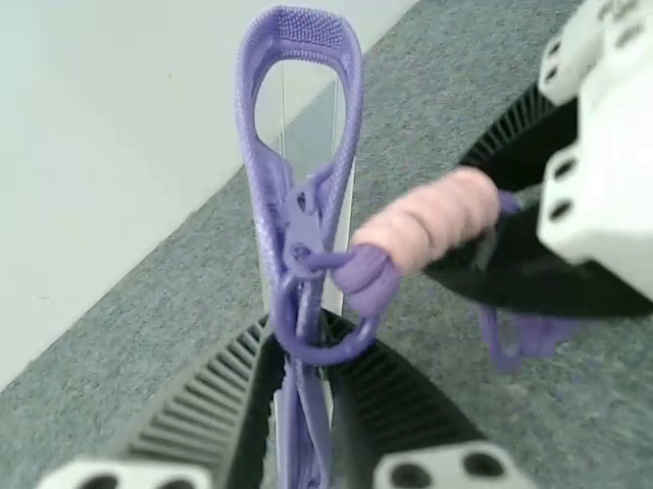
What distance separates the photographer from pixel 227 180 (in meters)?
0.548

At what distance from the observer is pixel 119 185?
0.469 m

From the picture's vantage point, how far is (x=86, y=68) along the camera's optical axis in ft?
1.390

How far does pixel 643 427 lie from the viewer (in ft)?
0.691

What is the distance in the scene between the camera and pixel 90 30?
0.419 m

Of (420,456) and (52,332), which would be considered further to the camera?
(52,332)

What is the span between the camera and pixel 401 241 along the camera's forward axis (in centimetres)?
10.8

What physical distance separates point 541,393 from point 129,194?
415 mm

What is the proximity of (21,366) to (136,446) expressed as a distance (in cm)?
45.2

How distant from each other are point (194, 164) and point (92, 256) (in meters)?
0.144

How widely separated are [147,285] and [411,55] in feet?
1.363

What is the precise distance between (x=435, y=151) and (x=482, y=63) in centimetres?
14.8

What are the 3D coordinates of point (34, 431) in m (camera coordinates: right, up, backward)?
(-0.238, -0.153, -0.377)

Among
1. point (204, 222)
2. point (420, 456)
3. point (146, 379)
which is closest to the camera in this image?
point (420, 456)

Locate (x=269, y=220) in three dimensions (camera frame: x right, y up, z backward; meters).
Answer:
(-0.014, 0.006, -0.117)

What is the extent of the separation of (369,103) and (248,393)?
0.487m

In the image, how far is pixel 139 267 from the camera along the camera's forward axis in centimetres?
49.0

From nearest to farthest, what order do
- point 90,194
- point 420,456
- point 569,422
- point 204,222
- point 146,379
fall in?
point 420,456 → point 569,422 → point 146,379 → point 90,194 → point 204,222

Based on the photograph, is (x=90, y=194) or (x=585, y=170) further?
(x=90, y=194)

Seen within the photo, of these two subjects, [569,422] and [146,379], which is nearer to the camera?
[569,422]

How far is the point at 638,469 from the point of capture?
7.89 inches

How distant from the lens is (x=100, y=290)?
18.91 inches

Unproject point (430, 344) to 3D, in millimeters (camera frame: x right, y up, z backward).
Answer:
(65, -62, -285)
